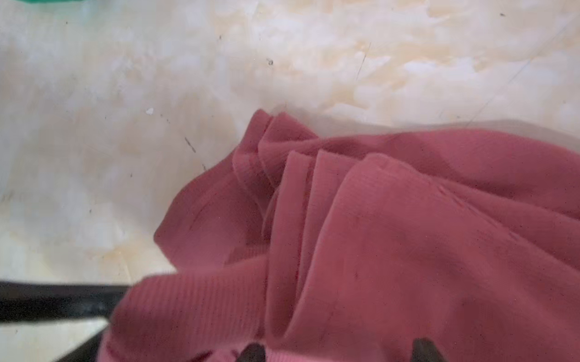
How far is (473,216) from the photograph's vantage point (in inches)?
4.03

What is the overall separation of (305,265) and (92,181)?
21.4 cm

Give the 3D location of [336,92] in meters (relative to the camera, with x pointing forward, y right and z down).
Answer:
(0.170, 0.027, -0.046)

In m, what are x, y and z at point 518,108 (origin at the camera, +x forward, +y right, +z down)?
(0.125, 0.103, -0.031)

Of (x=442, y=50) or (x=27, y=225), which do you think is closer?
(x=442, y=50)

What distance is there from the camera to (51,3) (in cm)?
32.6

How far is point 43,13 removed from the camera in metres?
0.329

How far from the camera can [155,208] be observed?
22.3 centimetres

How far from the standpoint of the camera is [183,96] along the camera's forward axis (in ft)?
0.743

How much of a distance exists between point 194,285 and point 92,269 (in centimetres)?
17.8

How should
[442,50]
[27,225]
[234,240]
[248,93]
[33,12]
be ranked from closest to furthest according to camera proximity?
[442,50] → [234,240] → [248,93] → [27,225] → [33,12]

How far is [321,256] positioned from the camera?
0.108m

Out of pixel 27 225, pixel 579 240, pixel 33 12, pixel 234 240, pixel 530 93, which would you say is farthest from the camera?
pixel 33 12

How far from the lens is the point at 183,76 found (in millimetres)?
229

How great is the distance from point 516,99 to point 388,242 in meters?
0.088

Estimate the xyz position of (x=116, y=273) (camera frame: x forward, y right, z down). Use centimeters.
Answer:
(23.1, -11.6, 6.0)

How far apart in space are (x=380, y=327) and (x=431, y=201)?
46mm

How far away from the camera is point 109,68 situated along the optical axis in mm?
270

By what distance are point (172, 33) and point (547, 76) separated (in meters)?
0.236

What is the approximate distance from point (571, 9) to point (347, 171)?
121 millimetres

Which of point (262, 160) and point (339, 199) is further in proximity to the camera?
point (262, 160)

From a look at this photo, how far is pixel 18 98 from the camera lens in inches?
12.90

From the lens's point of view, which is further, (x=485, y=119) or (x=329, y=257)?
(x=485, y=119)
